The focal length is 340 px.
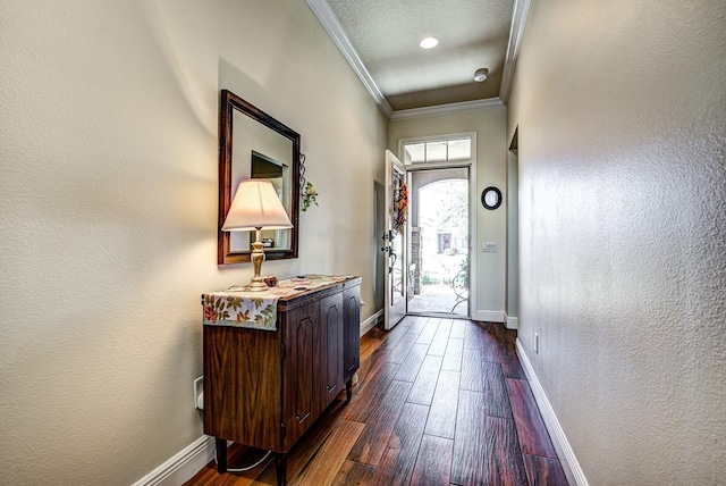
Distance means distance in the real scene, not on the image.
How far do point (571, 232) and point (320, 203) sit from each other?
1833 millimetres

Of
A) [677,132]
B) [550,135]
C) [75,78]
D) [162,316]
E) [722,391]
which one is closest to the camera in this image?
[722,391]

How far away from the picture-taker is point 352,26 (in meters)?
2.95

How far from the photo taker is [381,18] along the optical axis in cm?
283

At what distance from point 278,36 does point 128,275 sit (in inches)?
69.8

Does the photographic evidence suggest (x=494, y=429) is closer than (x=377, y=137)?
Yes

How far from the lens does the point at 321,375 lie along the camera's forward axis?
5.94 ft

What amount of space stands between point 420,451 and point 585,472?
0.73 m

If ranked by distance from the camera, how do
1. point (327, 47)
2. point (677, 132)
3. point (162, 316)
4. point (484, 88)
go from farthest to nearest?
point (484, 88) → point (327, 47) → point (162, 316) → point (677, 132)

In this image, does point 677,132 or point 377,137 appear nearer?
point 677,132

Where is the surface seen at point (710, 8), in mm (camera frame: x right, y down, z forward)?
(665, -448, 652)

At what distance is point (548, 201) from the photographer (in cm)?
201

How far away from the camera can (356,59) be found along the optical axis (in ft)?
11.2

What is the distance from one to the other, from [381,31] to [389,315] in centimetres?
292

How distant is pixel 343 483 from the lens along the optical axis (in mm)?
1501

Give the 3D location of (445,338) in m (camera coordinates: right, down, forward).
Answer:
(0.89, 1.04, 3.69)

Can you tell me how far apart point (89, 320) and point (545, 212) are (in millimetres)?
2300

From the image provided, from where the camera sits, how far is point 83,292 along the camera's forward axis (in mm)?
1137

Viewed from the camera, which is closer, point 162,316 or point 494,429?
point 162,316

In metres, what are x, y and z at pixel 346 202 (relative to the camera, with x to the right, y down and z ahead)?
(-0.16, -0.40, 3.38)

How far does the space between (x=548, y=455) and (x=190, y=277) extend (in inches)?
75.9

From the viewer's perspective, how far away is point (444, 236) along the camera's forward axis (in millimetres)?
8414

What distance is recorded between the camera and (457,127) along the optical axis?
4574 mm
